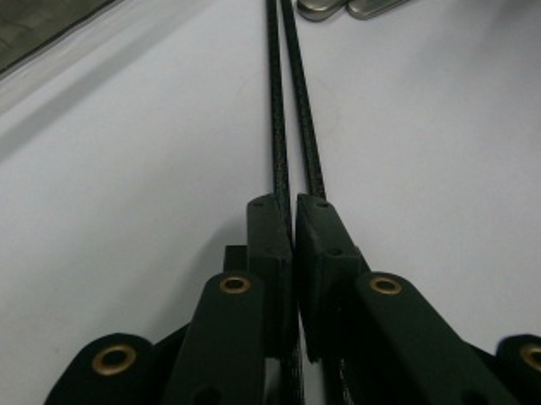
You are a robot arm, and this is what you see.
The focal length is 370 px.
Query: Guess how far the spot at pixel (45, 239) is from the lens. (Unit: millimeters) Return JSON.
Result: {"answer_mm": 110}
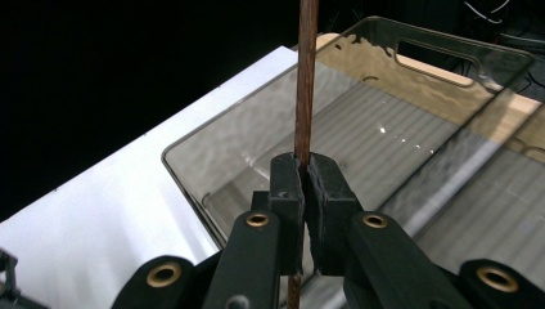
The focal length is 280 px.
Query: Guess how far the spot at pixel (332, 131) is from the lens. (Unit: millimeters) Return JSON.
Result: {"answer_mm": 302}
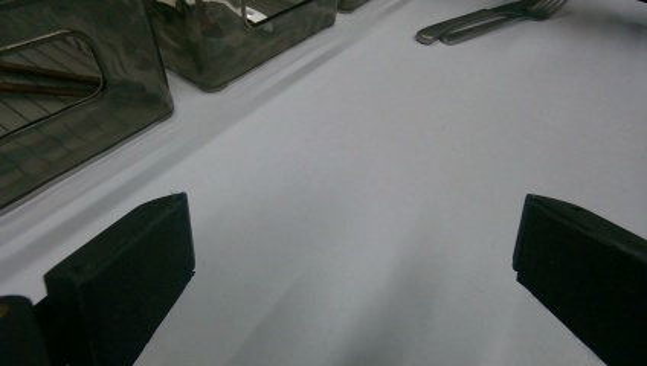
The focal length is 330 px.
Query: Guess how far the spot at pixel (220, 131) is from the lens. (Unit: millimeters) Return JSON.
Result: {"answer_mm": 193}
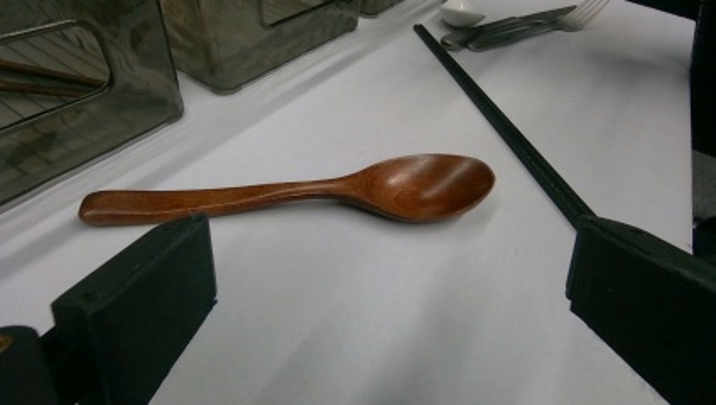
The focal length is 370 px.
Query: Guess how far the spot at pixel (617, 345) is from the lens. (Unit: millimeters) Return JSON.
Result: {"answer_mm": 72}
